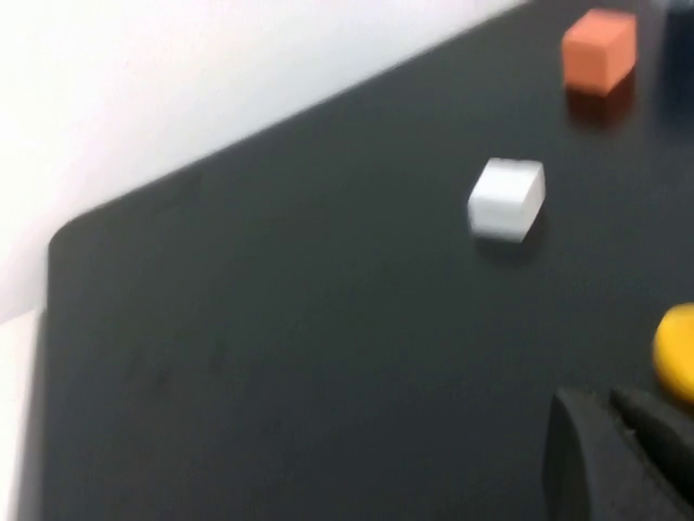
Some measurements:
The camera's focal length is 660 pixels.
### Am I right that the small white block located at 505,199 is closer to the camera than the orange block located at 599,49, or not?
yes

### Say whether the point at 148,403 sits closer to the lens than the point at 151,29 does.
yes

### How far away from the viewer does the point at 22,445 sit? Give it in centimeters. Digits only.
45.3

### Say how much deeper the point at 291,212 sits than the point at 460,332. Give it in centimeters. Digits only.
12.7

